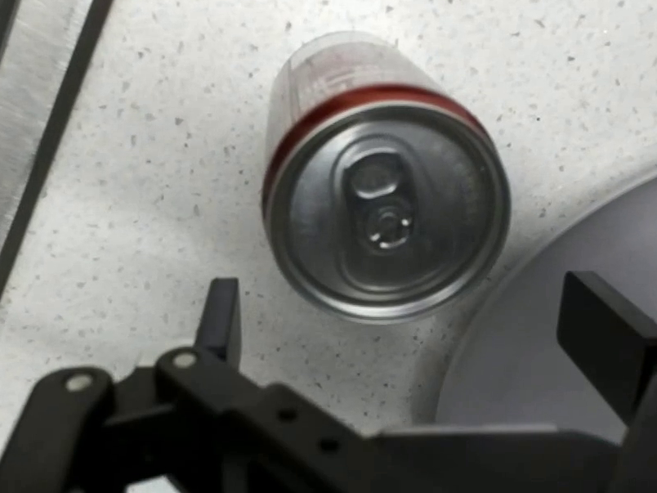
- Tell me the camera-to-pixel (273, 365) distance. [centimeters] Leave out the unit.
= 27.9
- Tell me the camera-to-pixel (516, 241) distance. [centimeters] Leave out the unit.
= 25.8
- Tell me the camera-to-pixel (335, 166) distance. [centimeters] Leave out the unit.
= 12.7
